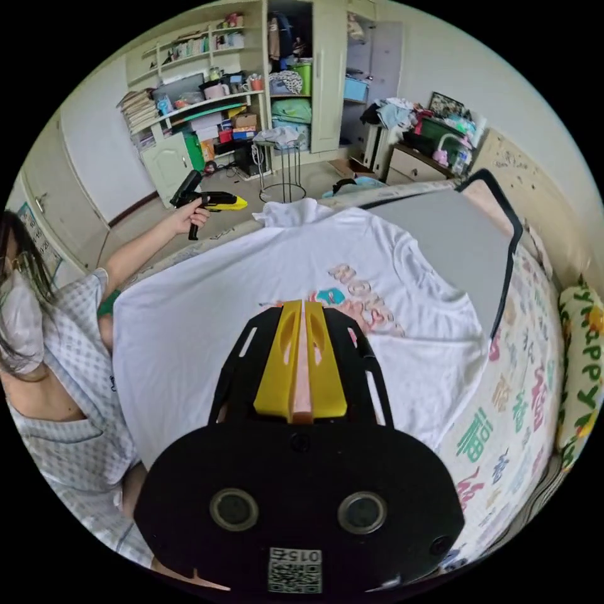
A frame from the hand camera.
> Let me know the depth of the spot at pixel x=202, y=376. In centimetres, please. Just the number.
29.1
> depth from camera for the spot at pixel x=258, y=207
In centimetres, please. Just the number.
166.9
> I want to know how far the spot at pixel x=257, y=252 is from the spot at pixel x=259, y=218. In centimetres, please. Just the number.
18.0
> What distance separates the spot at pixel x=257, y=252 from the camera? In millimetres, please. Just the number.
437
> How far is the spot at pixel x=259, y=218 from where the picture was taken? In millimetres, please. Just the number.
532
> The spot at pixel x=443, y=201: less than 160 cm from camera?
Yep.
